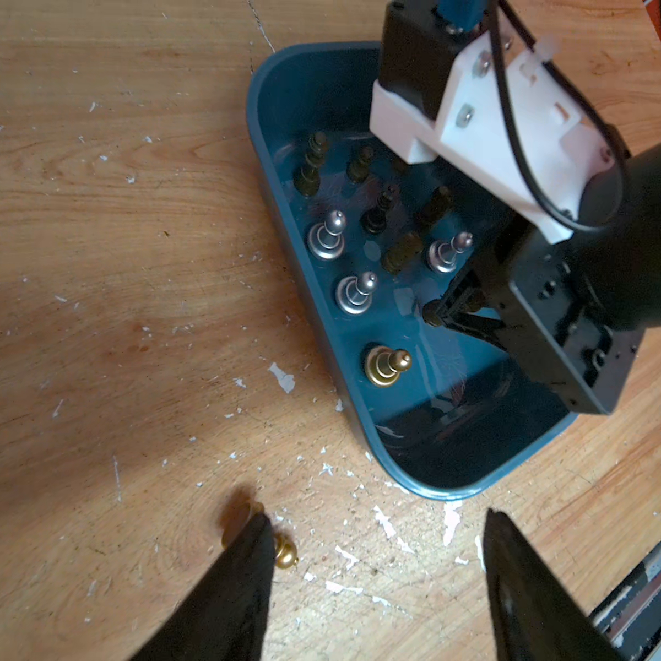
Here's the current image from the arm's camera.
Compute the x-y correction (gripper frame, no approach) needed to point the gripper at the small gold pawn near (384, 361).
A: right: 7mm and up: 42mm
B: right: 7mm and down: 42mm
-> B
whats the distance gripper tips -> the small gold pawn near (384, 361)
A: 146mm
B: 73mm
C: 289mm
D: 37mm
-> A
